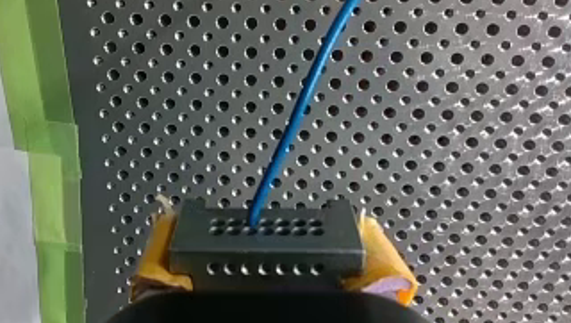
Input: How far is the surface at [90, 320] from where the picture was taken, in cm?
Output: 47.7 cm
Input: Can you measure the surface at [429, 291] to the surface at [395, 215], in cm?
Output: 8.0 cm
Input: what depth is the surface at [438, 79] at
Give it in cm.
Output: 37.9 cm
Input: What depth would a depth sensor at the camera report for the surface at [206, 72], in cm?
Output: 38.2 cm
Input: Could you estimate how far the surface at [530, 91] is from the camera, in cm?
Output: 38.1 cm
Input: Give the depth of the surface at [511, 131] relative to the camera. Give it in cm.
Output: 39.2 cm
Input: Estimate how far from the lens the surface at [429, 291] is. Give it in cm.
Output: 45.3 cm
Input: Looking at this photo, what's the depth of the surface at [395, 215], in cm?
Output: 42.3 cm
